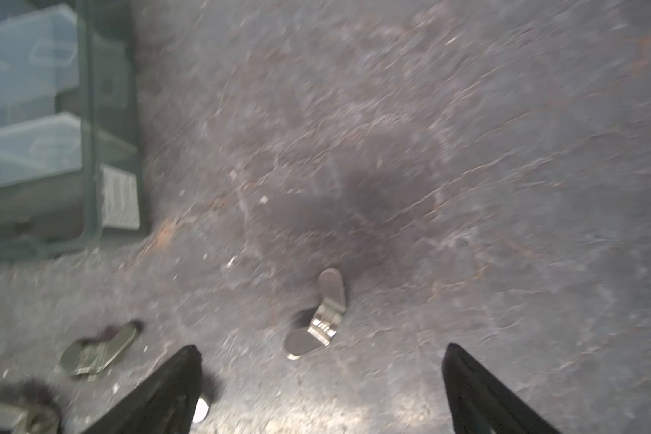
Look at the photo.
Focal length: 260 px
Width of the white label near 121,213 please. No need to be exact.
2 cm

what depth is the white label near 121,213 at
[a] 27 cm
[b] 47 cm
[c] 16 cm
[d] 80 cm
c

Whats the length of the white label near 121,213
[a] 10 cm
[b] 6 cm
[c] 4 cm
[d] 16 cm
c

